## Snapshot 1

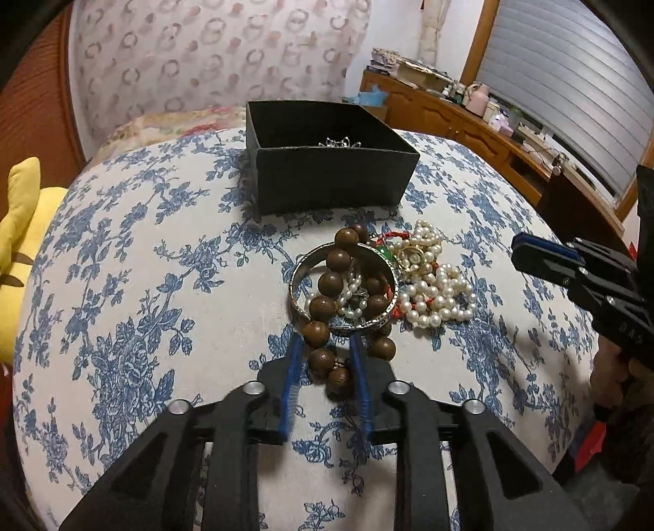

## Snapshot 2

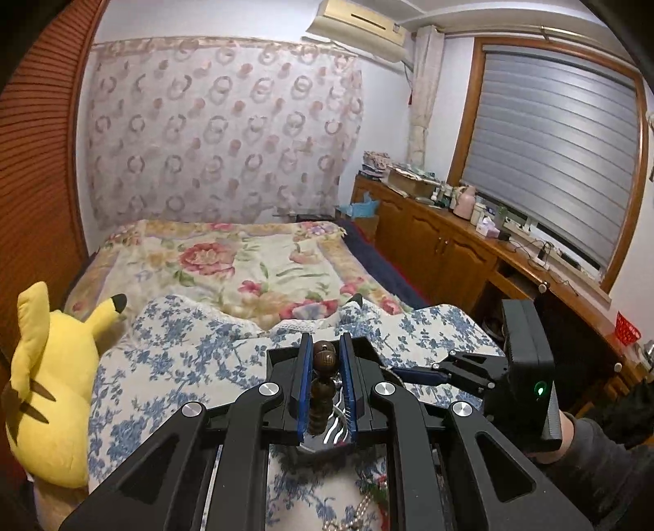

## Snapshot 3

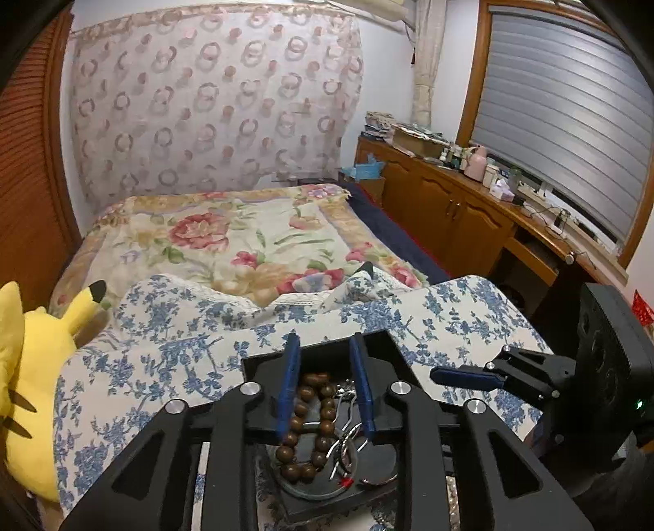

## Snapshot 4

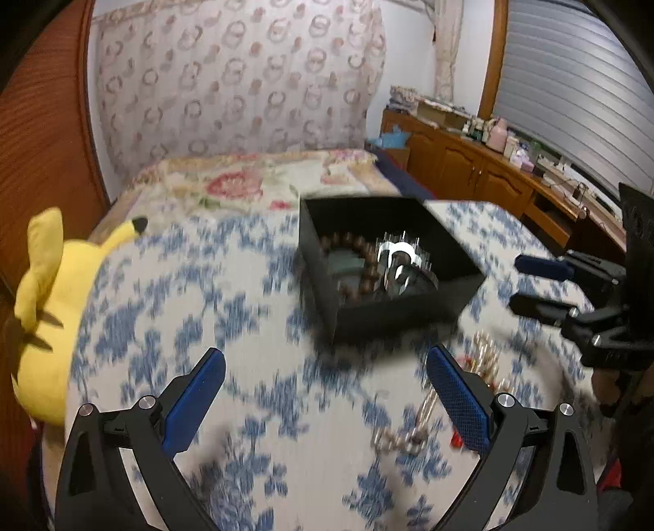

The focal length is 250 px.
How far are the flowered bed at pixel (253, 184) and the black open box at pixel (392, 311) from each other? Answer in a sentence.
The actual distance between the flowered bed at pixel (253, 184) and the black open box at pixel (392, 311) is close to 0.982 m.
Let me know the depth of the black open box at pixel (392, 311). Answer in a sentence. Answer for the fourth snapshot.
From the lens, the black open box at pixel (392, 311) is about 0.164 m away.
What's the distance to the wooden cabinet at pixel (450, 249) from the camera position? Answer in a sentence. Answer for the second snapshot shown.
The photo places the wooden cabinet at pixel (450, 249) at a depth of 1.446 m.
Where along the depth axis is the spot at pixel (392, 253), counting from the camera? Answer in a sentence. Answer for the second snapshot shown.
From where the picture was taken, the spot at pixel (392, 253) is about 1.935 m away.
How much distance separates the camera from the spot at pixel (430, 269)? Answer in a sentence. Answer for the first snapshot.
The spot at pixel (430, 269) sits 0.168 m from the camera.
